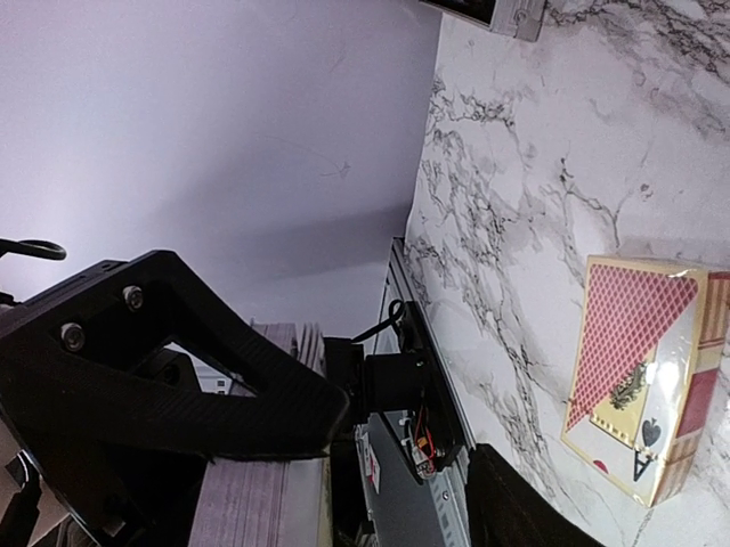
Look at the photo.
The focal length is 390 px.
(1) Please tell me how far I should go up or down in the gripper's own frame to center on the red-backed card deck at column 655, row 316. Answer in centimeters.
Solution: 2.4 cm up
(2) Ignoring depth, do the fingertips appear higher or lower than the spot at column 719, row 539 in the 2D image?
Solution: higher
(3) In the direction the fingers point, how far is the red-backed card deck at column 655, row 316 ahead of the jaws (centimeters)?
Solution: 3.2 cm
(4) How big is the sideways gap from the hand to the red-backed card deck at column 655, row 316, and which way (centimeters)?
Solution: 10.6 cm to the right
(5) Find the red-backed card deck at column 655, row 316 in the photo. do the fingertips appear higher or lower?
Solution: lower
